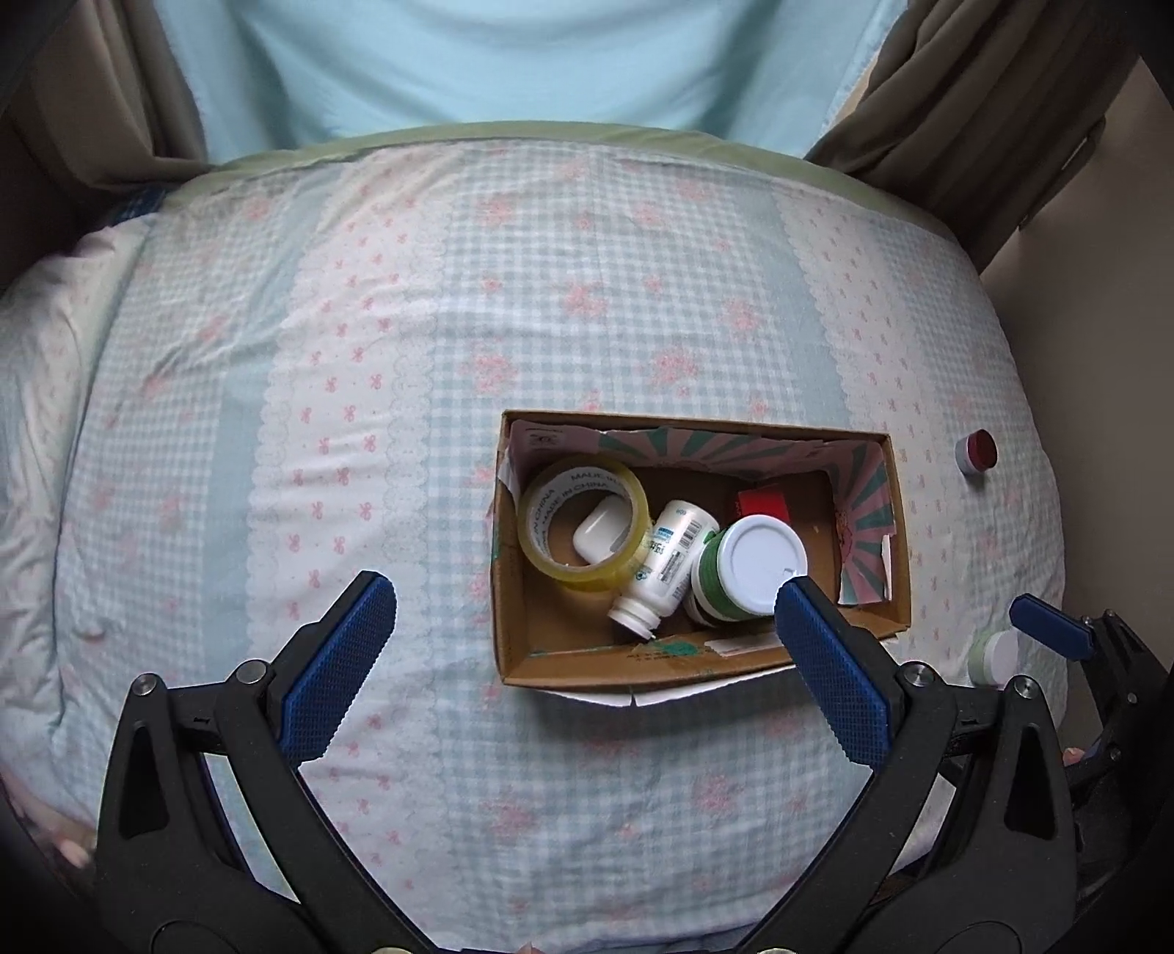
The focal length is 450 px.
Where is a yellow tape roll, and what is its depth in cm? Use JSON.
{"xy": [577, 475], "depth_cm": 33.9}
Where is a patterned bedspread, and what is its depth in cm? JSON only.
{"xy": [323, 336], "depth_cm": 39.1}
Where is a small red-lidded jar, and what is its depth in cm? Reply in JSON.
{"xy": [976, 452], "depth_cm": 40.8}
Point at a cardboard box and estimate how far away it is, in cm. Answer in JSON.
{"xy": [556, 637], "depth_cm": 33.4}
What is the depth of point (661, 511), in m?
0.357
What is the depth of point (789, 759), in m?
0.317
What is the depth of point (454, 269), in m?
0.430
